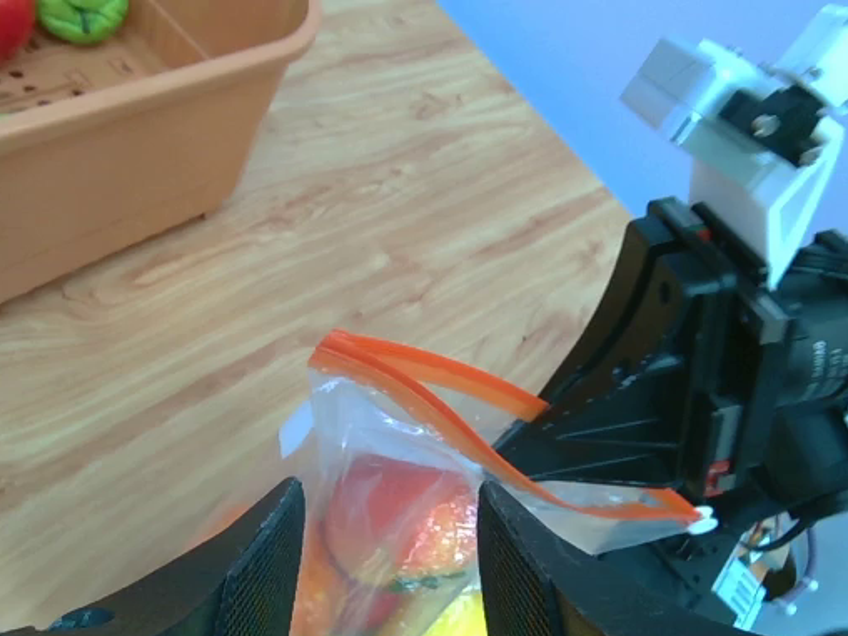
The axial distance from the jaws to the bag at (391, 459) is 2.3 inches.
